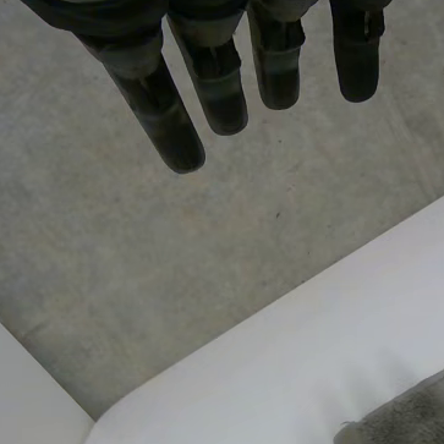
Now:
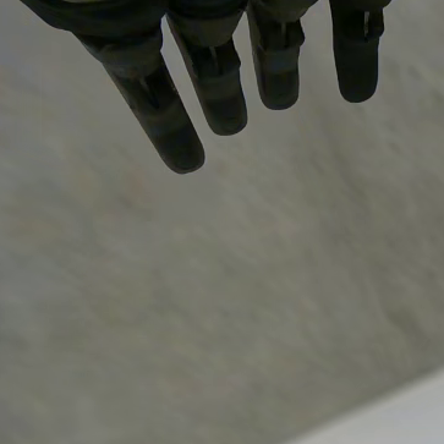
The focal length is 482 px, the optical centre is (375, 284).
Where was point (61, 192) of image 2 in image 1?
[17, 8]
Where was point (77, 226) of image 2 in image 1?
[48, 51]
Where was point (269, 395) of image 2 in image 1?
[295, 222]
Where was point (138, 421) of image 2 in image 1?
[166, 263]
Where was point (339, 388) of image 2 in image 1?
[366, 207]
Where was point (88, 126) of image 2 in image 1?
out of view
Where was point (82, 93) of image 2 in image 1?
out of view
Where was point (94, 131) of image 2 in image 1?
out of view
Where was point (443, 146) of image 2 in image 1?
out of view
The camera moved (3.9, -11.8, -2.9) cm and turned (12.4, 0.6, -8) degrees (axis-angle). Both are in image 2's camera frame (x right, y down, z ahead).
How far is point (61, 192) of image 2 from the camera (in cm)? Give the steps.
Same point in image 1: (17, 8)
Lens distortion: small
Without the rotation = (17, 8) rotated by (-12.4, -0.6, 8) degrees = (77, 90)
Shift in y = 90 − 192 = -102 px
Pixels from centre = 90 − 284 = -194 px
Depth = (focal length × move down − pixels from centre × move ahead) / shift = (482 × (-11.8) − (-194) × (-2.9)) / (-102) = (-5687.6 − 562.6) / (-102) = -6250.2 / (-102) = 61.3 cm
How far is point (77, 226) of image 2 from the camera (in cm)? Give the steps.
Same point in image 1: (48, 51)
Lens distortion: too large to triangulate
Depth ≈ 60.9 cm
